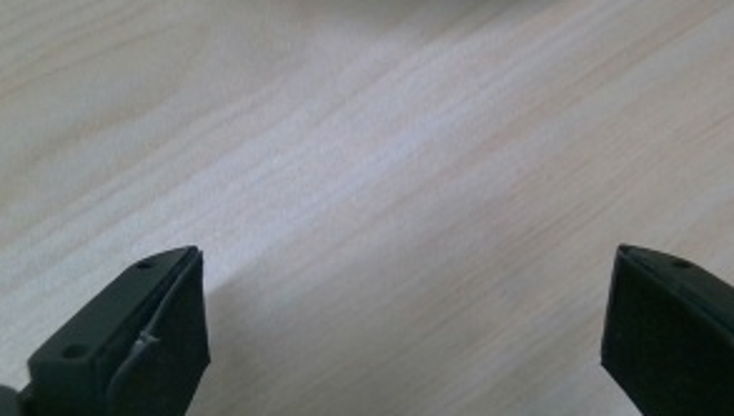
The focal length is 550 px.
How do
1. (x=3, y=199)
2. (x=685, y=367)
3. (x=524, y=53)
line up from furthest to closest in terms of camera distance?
(x=524, y=53), (x=3, y=199), (x=685, y=367)

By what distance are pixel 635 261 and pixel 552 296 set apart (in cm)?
4.1

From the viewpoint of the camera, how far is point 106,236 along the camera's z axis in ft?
0.38

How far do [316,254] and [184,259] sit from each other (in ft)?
0.13

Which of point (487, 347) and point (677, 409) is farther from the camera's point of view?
point (487, 347)

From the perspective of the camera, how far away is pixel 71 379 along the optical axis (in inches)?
2.34

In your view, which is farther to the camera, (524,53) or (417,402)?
(524,53)

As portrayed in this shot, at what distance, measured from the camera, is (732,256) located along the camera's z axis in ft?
0.45

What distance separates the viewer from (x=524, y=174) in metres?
0.13

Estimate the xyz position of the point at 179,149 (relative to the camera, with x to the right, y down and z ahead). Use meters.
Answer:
(-0.042, -0.013, 0.122)

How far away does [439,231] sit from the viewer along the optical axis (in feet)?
0.42

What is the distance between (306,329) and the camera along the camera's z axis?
11.8cm

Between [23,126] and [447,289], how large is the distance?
0.10 metres

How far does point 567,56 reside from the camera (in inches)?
5.63

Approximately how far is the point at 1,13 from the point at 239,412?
10.4cm

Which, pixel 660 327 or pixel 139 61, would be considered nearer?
pixel 660 327

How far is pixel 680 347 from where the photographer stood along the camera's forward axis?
3.05 inches

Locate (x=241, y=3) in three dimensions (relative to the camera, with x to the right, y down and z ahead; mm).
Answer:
(-30, -49, 133)

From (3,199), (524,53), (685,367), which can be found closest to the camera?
(685,367)

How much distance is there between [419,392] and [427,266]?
0.03m

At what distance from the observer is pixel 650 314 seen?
0.276ft

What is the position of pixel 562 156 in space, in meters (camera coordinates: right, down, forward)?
(0.048, -0.012, 0.136)
